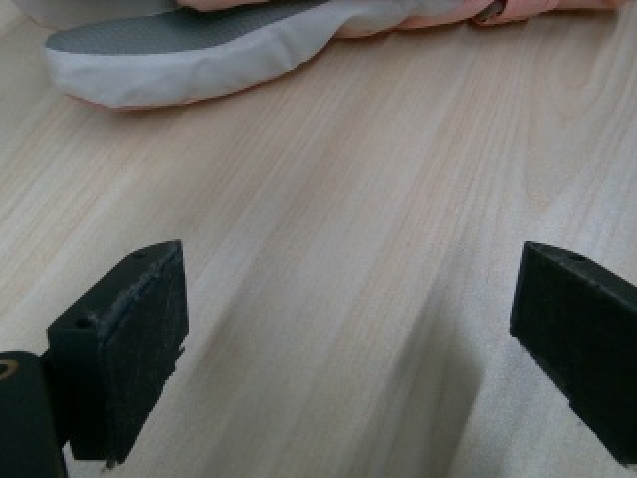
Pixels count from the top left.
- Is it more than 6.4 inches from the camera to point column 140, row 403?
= Nope.
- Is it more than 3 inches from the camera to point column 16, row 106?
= Yep.
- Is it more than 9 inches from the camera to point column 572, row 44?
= Nope.
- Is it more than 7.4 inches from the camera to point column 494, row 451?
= Nope.
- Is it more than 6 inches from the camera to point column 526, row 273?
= Nope.
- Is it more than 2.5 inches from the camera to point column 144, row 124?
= Yep.
